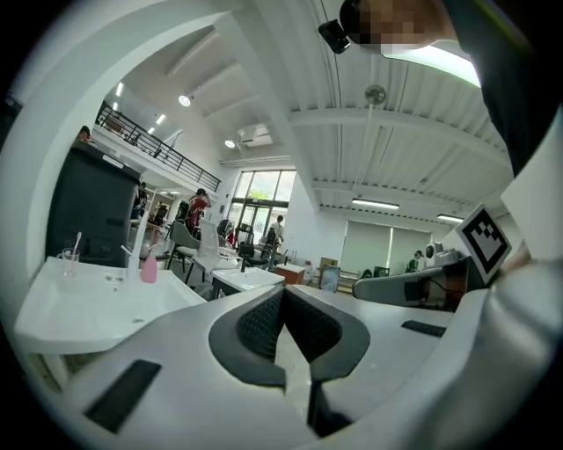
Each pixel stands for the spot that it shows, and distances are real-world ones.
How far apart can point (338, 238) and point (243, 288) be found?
4.560 meters

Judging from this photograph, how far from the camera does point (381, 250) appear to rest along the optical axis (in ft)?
14.058

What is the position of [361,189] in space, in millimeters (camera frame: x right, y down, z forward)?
(1972, -843, 2968)

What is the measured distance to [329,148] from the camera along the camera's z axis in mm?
2143

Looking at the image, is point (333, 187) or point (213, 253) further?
point (333, 187)

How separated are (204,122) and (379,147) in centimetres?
756.3

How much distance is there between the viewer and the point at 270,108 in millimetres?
1335

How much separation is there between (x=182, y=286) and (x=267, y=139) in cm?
653.7

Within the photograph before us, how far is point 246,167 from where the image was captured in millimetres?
7082

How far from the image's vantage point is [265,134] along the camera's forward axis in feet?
17.406

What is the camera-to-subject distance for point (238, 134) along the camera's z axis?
5.678 m

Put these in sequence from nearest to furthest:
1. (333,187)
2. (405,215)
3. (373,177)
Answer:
(373,177), (333,187), (405,215)

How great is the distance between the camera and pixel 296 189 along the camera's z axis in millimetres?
5732

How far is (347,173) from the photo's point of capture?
8.895ft

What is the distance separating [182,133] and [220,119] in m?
1.893

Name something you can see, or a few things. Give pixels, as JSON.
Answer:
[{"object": "pink bottle", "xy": [149, 267]}]

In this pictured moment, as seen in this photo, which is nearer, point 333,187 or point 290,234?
point 333,187

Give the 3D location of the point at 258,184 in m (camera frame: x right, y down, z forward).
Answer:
(-1.291, -2.088, 6.859)
